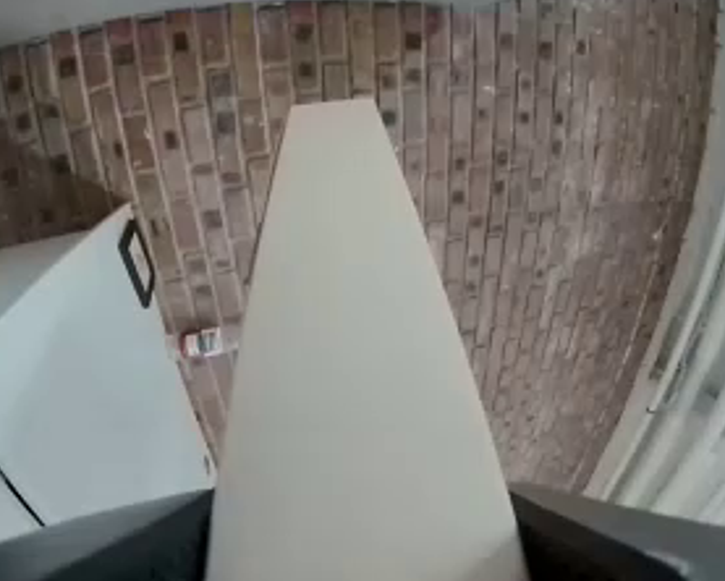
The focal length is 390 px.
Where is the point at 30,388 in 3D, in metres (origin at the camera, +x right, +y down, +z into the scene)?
(-0.352, 0.103, 0.336)

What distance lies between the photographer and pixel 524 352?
4.236ft

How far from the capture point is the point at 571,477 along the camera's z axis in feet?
6.23

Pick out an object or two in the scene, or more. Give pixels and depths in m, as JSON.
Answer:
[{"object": "board", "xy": [346, 477], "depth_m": 0.098}]

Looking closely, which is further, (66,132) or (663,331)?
(663,331)

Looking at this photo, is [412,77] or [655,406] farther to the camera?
[655,406]

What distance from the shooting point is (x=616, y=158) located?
1.05 m

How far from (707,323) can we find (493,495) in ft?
5.71

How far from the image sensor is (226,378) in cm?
101.1

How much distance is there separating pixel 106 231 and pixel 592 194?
1240 mm

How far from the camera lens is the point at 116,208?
2.462 ft

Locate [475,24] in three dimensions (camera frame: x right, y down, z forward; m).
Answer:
(0.257, -0.600, 0.785)

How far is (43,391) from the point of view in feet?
1.18

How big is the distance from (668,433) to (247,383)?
204.4cm

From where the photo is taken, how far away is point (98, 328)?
53.6cm

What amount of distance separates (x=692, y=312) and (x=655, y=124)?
0.73 meters

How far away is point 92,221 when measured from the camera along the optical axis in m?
0.75

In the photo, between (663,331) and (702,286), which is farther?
(663,331)
